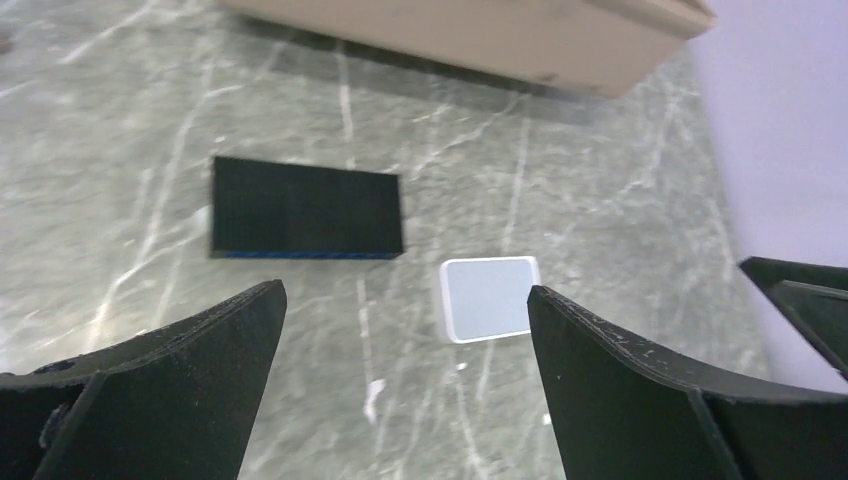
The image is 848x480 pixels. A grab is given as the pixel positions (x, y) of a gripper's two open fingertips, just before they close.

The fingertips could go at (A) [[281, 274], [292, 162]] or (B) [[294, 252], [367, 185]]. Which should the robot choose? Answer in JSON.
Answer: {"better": "A", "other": "too_narrow"}

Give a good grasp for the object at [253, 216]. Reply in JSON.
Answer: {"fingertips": [[307, 162], [310, 273]]}

